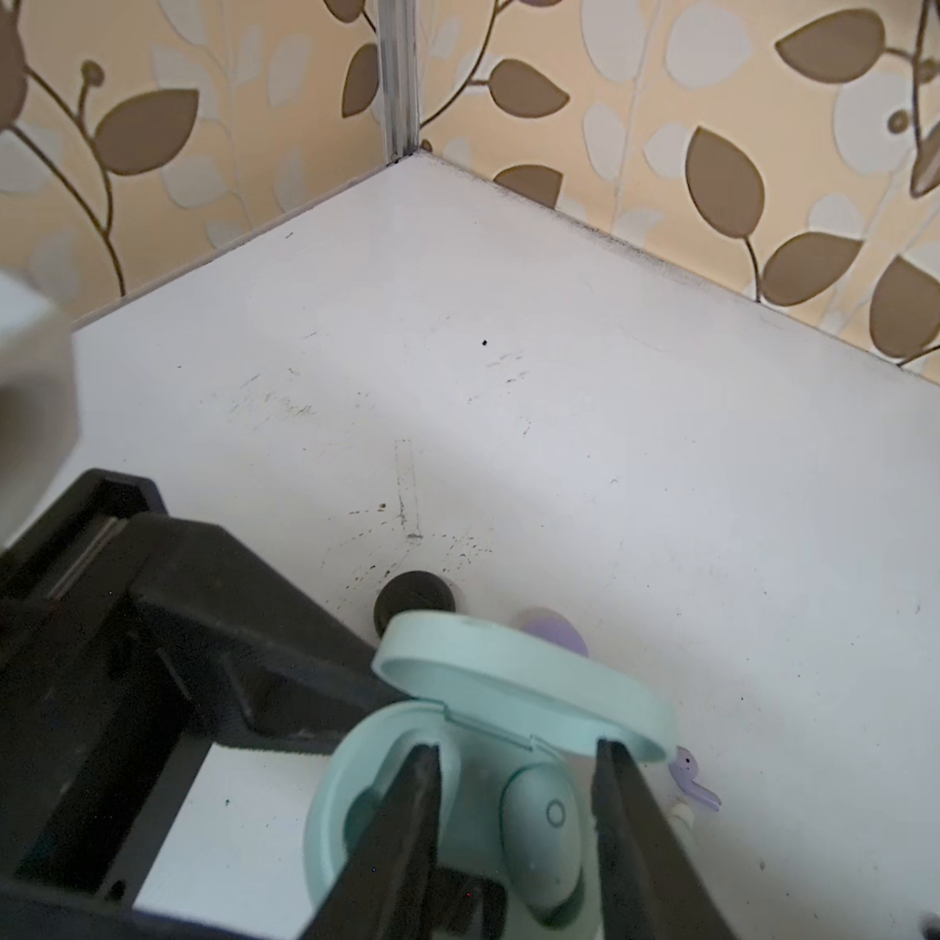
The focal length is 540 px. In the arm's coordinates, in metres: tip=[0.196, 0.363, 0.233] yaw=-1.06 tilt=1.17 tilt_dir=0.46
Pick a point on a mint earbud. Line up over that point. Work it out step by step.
Mint earbud: pixel (544, 824)
Where the gripper would land: (504, 790)
Gap right in the image ≈ 0.007 m
Gap up in the image ≈ -0.005 m
Image right, in the arm's axes = (cos(yaw), sin(yaw)) = (cos(-1.06), sin(-1.06)) = (0.489, -0.872)
Image up, in the arm's axes = (-sin(yaw), cos(yaw)) = (0.872, 0.489)
Move = gap right × image right + gap up × image up = 0.007 × (0.489, -0.872) + (-0.005) × (0.872, 0.489) = (-0.001, -0.009) m
Goal = tip + move = (0.196, 0.363) + (-0.001, -0.009) = (0.195, 0.354) m
Distance to move = √((-0.001)² + (-0.009)²) = 0.009 m
Lined up to begin with (within 0.02 m)? 0.009 < 0.02, so yes
